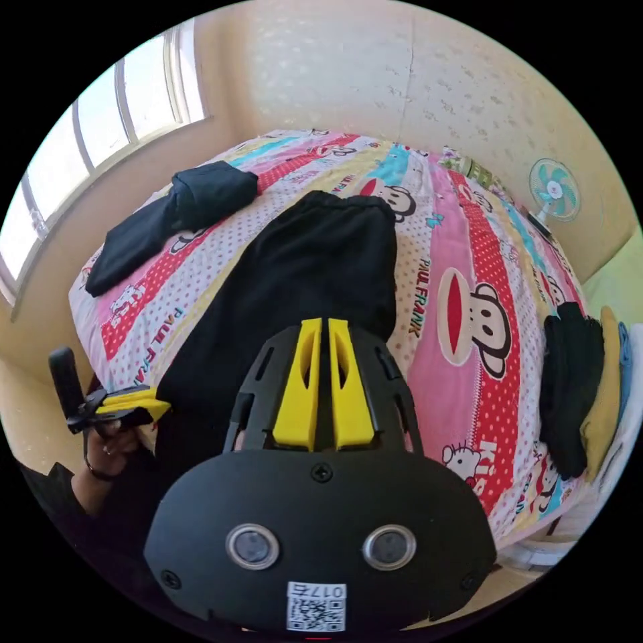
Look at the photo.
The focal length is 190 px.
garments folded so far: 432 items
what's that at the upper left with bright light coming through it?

a window with bars

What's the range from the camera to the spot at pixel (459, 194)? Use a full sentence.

Looking through the camera, the spot at pixel (459, 194) is about 54.0cm away.

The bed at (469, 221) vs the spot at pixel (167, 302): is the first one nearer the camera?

No.

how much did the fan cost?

can't tell from the photo

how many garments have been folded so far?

432 items

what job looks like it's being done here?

folding clothes

